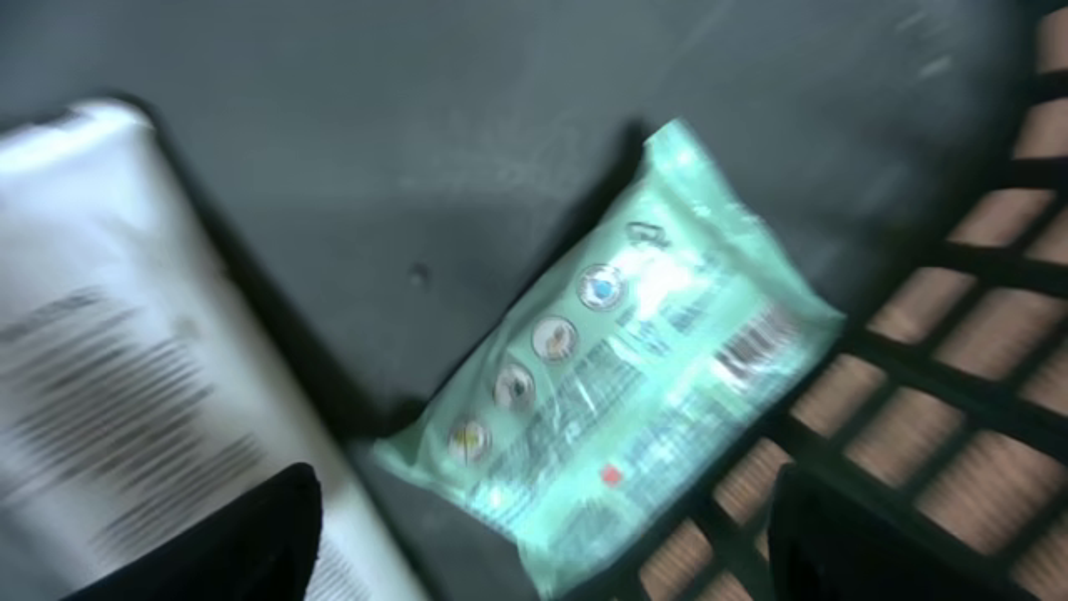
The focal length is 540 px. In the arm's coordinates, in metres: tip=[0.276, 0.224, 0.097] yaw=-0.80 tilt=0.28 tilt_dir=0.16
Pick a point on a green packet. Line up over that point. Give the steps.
Green packet: at (670, 328)
Where the gripper would land: (496, 367)
Gap right in the image ≈ 0.049 m
Gap up in the image ≈ 0.012 m
Image right, in the arm's axes = (cos(yaw), sin(yaw)) = (cos(-0.80), sin(-0.80)) = (0.697, -0.717)
Image up, in the arm's axes = (-sin(yaw), cos(yaw)) = (0.717, 0.697)
Move = gap right × image right + gap up × image up = 0.049 × (0.697, -0.717) + 0.012 × (0.717, 0.697) = (0.043, -0.027) m
New position = tip + move = (0.276, 0.224) + (0.043, -0.027) = (0.319, 0.197) m
Distance to move = √(0.043² + (-0.027)²) = 0.051 m
Lined up already (within 0.02 m)? 0.051 ≥ 0.02, so no
